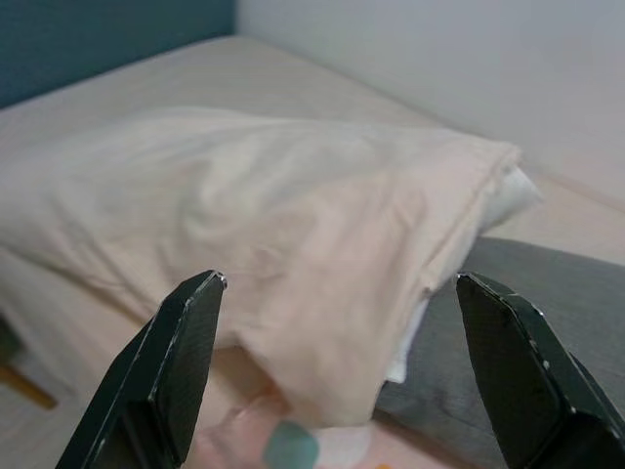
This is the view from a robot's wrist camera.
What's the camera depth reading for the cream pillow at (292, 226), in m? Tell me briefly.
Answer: The estimated depth of the cream pillow at (292, 226) from the camera is 0.299 m.
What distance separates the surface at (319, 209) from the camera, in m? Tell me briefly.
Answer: The range from the camera to the surface at (319, 209) is 0.299 m.
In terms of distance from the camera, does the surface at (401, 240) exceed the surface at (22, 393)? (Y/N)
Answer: N
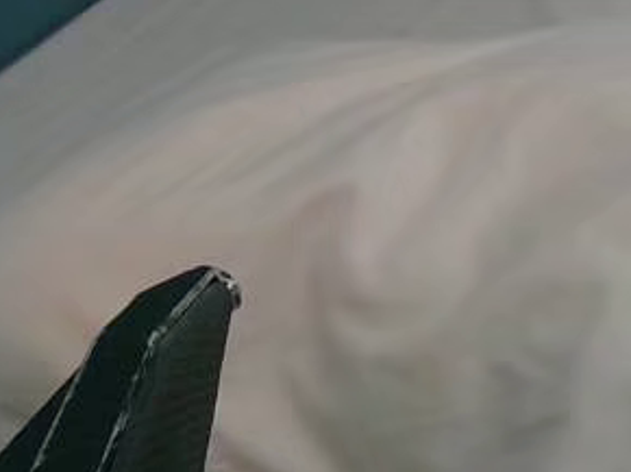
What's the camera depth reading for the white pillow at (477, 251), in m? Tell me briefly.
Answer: The estimated depth of the white pillow at (477, 251) from the camera is 0.355 m.
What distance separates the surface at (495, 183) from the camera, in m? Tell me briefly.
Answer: The range from the camera to the surface at (495, 183) is 0.373 m.
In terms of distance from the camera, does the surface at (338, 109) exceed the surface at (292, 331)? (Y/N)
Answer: Y
